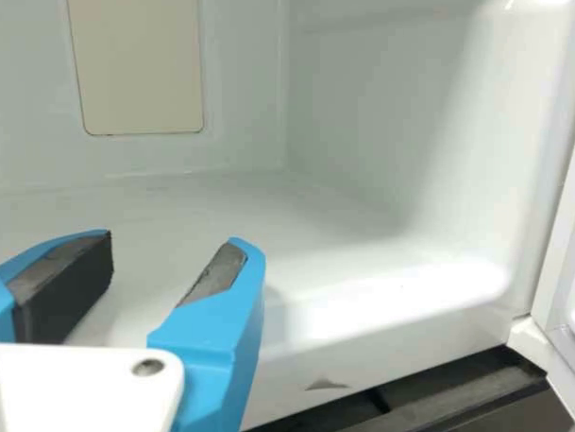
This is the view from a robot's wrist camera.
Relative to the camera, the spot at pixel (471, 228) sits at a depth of 22.7 centimetres.
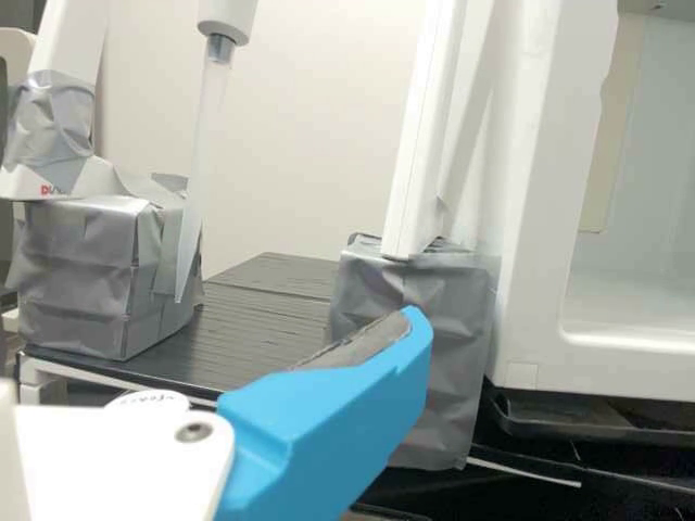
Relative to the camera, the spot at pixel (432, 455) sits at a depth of 28.3 centimetres.
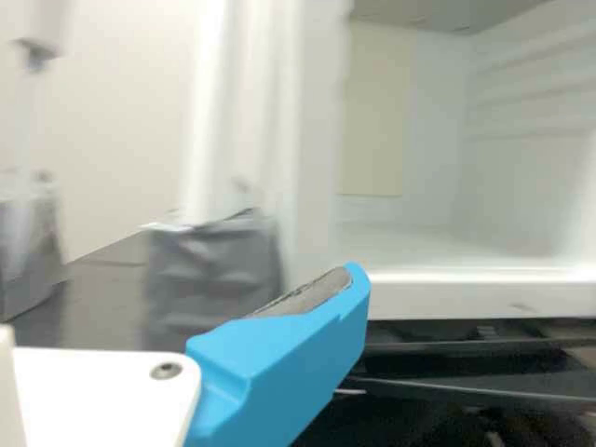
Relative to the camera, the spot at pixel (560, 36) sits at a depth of 44.4 centimetres.
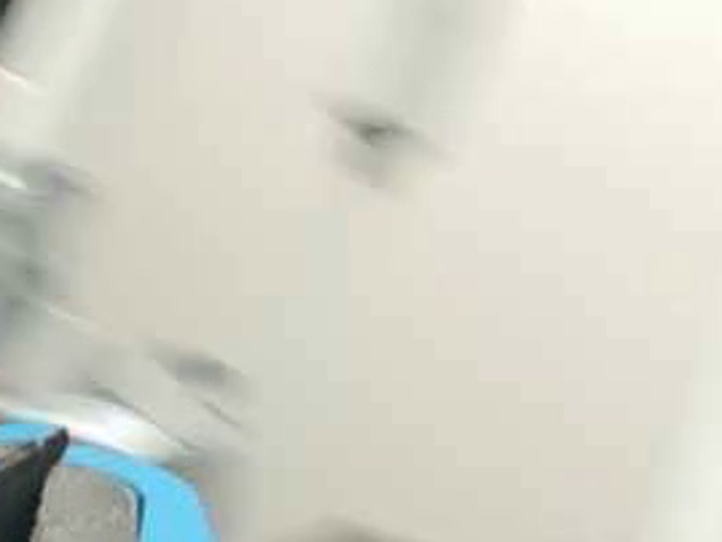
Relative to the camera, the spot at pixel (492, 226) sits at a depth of 96.0 centimetres.
